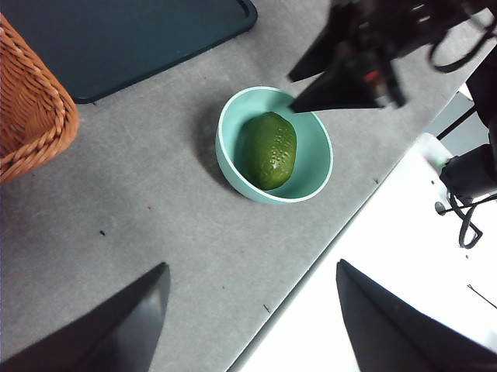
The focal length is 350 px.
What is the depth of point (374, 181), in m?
0.445
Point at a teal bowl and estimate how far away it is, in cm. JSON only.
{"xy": [234, 116], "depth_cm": 35.8}
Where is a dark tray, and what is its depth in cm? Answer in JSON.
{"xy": [140, 39], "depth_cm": 37.0}
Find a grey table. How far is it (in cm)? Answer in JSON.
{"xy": [156, 225], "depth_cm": 31.4}
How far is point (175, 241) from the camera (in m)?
0.316
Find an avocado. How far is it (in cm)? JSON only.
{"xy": [269, 149], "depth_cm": 33.8}
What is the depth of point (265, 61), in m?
0.439
